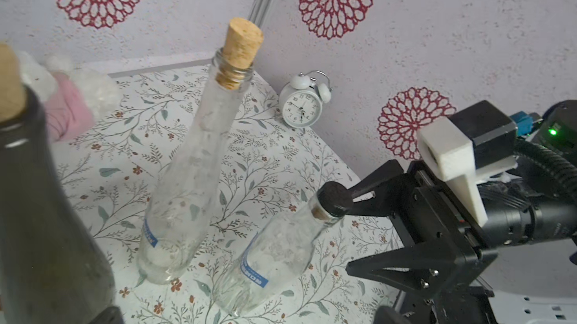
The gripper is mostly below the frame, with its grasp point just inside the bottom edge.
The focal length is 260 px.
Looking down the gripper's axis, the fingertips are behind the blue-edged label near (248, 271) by 6.0 in.
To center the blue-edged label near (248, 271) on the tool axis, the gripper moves 0.2 in to the left and 5.5 in down.
